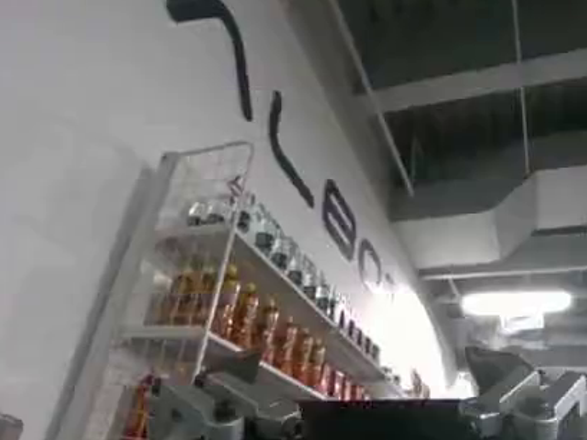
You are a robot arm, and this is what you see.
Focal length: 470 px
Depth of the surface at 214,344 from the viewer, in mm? approx. 1180 mm
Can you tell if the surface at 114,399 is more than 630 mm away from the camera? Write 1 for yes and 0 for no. 1
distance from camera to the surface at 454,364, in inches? approx. 204.5 in
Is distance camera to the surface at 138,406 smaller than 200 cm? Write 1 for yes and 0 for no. 1
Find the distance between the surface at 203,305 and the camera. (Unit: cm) approx. 114.3 cm
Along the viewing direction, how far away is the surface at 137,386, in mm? approx. 1106 mm
